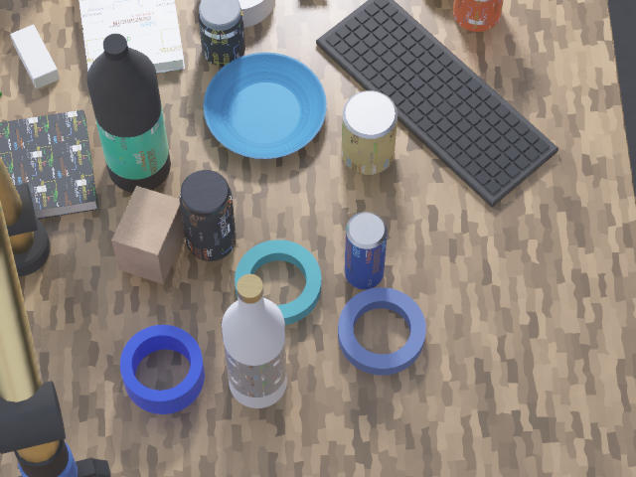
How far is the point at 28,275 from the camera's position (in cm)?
225.9

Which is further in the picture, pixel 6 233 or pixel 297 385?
pixel 297 385

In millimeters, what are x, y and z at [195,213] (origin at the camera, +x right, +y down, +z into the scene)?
(-157, -32, 2144)

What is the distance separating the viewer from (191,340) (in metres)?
2.166

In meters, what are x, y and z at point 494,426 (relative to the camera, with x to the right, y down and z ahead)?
(0.227, 0.243, 2.166)

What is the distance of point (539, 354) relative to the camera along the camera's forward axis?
2210mm

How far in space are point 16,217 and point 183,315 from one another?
0.861ft

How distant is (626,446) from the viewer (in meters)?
2.154

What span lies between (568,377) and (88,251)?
663 mm

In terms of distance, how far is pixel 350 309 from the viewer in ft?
7.256

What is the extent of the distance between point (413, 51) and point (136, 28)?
397mm

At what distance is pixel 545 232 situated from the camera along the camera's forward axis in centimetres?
228.8

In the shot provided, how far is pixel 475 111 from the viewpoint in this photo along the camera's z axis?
235.5cm

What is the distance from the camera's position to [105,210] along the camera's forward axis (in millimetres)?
2303

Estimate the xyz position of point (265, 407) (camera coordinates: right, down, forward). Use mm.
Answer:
(-68, 220, 2177)

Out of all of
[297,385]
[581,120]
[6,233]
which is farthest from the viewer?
[581,120]

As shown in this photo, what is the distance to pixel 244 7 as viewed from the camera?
2390mm

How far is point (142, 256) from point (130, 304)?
0.083 m

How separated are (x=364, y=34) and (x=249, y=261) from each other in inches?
15.60

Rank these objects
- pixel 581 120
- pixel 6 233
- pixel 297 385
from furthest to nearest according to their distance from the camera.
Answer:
pixel 581 120, pixel 297 385, pixel 6 233

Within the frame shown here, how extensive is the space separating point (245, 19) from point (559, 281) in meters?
0.590

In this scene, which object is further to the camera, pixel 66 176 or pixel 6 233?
pixel 66 176

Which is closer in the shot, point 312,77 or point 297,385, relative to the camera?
point 297,385
